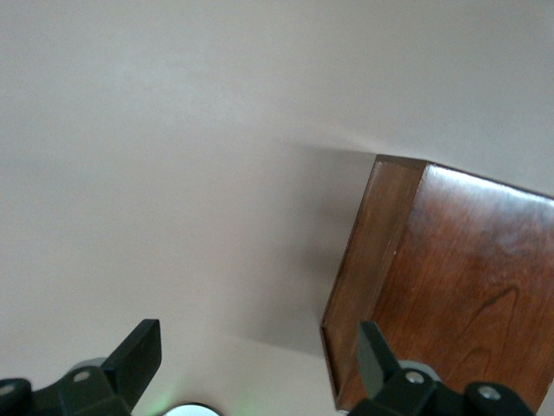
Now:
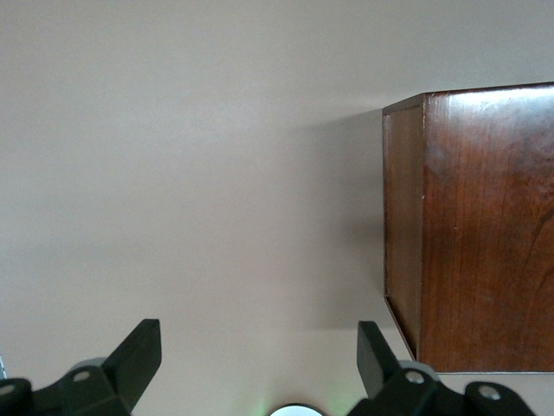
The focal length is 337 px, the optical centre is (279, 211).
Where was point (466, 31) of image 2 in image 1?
[469, 114]
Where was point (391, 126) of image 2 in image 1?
[380, 173]
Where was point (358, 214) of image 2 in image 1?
[322, 242]
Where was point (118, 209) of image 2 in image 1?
[84, 157]
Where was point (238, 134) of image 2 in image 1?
[235, 128]
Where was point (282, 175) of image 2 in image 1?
[264, 182]
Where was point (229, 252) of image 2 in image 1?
[186, 238]
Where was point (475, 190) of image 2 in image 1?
[440, 261]
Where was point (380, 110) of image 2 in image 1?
[375, 155]
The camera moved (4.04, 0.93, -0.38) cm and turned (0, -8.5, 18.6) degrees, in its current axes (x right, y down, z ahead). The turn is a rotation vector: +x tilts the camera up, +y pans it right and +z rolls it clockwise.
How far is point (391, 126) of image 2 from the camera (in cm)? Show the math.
Same point in image 1: (380, 173)
Lens distortion: small
Without the rotation = (380, 173) rotated by (0, 8.5, -18.6) degrees = (418, 131)
Disparity in x = 418 - 391 = 27 px
Pixels from centre = 418 - 279 = 139 px
Depth = (focal length · move right - pixels from centre · move ahead) / disparity = (337 · 4.04 - 139 · (-0.38)) / 27 = (1361.48 - (-52.82)) / 27 = 1414.3 / 27 = 52.4 cm
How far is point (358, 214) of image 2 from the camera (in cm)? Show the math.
Same point in image 1: (322, 242)
Lens distortion: small
Without the rotation = (322, 242) rotated by (0, 8.5, -18.6) degrees = (381, 219)
Disparity in x = 381 - 358 = 23 px
Pixels from centre = 381 - 279 = 102 px
Depth = (focal length · move right - pixels from centre · move ahead) / disparity = (337 · 4.04 - 102 · (-0.38)) / 23 = (1361.48 - (-38.76)) / 23 = 1400.24 / 23 = 60.9 cm
